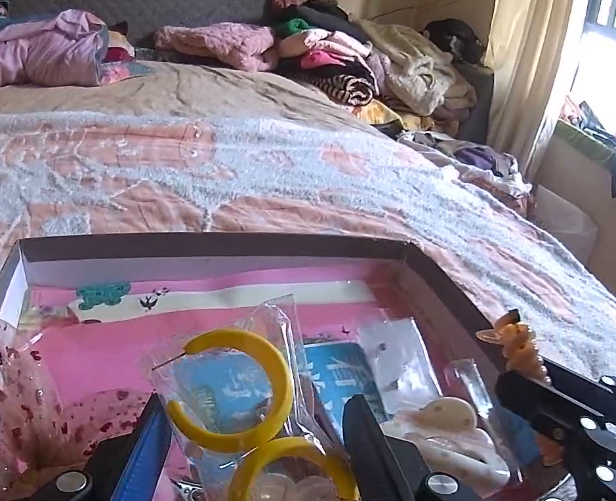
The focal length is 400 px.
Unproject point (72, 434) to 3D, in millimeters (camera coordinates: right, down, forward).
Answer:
(-76, 59, 106)

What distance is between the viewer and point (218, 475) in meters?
0.099

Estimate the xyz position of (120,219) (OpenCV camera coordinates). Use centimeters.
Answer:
(-16.1, -3.0, 32.5)

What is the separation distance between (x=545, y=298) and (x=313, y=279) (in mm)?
289

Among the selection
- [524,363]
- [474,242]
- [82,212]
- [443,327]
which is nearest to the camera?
[524,363]

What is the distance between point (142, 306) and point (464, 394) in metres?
0.205

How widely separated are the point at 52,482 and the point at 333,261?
26.6 cm

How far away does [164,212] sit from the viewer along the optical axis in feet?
1.157

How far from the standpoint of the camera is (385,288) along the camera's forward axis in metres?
0.327

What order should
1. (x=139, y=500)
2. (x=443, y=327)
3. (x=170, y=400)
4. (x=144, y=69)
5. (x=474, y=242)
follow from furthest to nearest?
(x=144, y=69) > (x=474, y=242) > (x=443, y=327) > (x=170, y=400) > (x=139, y=500)

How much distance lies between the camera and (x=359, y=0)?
6.928ft

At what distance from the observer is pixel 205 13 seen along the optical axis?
1623 mm

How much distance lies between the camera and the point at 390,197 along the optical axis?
544 millimetres

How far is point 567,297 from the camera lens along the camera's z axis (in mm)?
427

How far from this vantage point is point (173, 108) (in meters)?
0.764

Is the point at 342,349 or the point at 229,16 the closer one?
the point at 342,349

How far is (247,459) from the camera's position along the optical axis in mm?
95

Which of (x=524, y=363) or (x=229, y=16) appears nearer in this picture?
(x=524, y=363)

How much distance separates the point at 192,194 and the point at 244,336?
1.034 feet

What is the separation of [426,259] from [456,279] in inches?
2.97

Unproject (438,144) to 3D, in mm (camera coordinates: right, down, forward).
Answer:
(527, -431, 1533)

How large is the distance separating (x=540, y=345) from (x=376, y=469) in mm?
305
